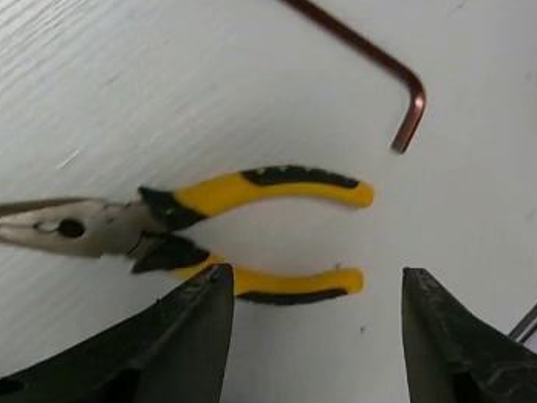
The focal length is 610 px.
How far does the camera sit from the pliers seen at column 149, row 227? A rough figure will do.
23 cm
Sideways adjustment for the pliers seen at column 149, row 227? A rough figure will do.
left 7 cm
